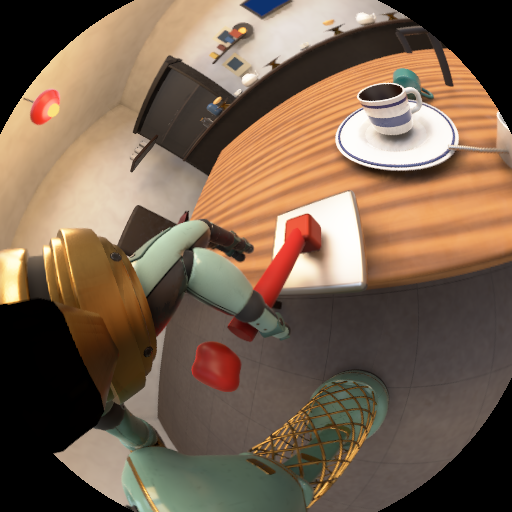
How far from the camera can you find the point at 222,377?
0.074m

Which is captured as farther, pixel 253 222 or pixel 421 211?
pixel 253 222

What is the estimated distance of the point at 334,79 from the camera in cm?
43.0

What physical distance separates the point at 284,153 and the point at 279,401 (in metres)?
1.320

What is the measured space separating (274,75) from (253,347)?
7.610 ft

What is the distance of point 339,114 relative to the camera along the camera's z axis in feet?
1.068

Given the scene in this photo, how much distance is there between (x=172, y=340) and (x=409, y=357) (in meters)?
2.834

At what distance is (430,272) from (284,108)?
924mm

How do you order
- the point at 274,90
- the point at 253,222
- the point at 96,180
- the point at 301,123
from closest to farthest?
the point at 253,222 < the point at 301,123 < the point at 274,90 < the point at 96,180

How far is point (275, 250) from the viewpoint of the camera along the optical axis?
23.8cm

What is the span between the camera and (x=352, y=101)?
0.994ft

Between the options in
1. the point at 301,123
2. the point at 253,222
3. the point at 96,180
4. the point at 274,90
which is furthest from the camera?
the point at 96,180

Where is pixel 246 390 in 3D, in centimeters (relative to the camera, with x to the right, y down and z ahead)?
(-7.3, 103.9, 103.2)

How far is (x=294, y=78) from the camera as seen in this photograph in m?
0.892

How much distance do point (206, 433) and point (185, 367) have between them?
2.959ft

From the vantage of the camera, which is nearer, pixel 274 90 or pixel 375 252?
pixel 375 252

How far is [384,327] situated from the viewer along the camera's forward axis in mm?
633

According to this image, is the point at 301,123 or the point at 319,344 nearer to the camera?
the point at 301,123

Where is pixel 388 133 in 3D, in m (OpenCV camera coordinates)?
(0.231, -0.213, 0.177)

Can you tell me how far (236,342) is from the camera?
131.2 cm

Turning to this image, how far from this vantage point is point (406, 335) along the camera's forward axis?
0.529 metres

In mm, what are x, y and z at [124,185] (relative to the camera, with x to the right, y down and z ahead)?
(-2472, -1325, 2346)

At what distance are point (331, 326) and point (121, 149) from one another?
4.349 m
